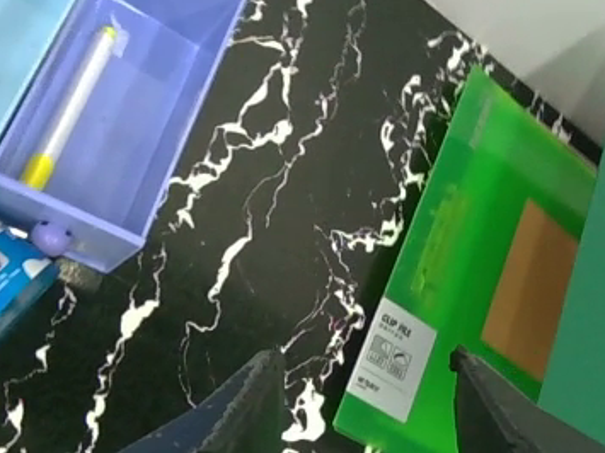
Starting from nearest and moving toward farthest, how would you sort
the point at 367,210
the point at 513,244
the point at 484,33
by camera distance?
the point at 367,210 → the point at 513,244 → the point at 484,33

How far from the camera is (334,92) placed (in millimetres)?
502

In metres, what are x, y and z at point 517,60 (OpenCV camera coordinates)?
(0.189, -0.146, 0.582)

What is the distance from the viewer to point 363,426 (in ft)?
1.405

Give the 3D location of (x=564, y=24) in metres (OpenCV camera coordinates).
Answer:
(0.211, -0.162, 0.530)

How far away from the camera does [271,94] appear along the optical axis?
47.8 cm

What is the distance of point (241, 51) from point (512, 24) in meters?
0.234

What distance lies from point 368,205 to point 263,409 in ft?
1.226

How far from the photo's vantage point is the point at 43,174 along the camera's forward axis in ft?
1.251

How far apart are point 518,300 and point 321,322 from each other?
0.173 metres

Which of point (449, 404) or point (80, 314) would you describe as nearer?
point (80, 314)

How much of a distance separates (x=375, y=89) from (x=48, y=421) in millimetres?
325

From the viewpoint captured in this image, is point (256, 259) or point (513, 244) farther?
point (513, 244)

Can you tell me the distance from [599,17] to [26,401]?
0.478m

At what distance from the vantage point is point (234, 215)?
0.442m

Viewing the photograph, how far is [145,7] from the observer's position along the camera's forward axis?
0.437m

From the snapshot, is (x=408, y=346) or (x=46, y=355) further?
(x=408, y=346)

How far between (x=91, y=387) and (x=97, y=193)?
11.1 cm

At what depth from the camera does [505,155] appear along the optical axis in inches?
21.44

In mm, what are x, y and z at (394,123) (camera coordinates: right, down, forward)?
(72, -79, 520)

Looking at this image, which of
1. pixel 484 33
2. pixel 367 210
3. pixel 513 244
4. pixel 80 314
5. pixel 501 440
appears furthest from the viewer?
pixel 484 33

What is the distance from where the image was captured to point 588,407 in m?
0.370

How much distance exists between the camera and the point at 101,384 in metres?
0.380
